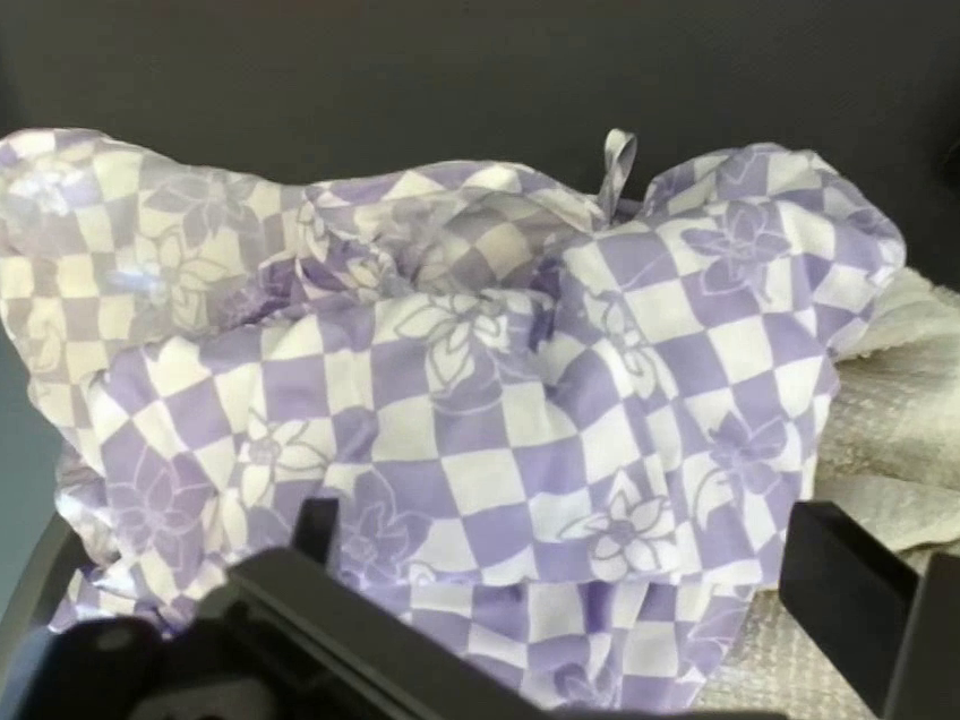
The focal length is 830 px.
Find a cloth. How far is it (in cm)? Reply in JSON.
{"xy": [463, 352], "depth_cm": 18.7}
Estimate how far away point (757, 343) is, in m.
0.20
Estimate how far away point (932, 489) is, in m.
0.23
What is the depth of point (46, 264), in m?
0.27
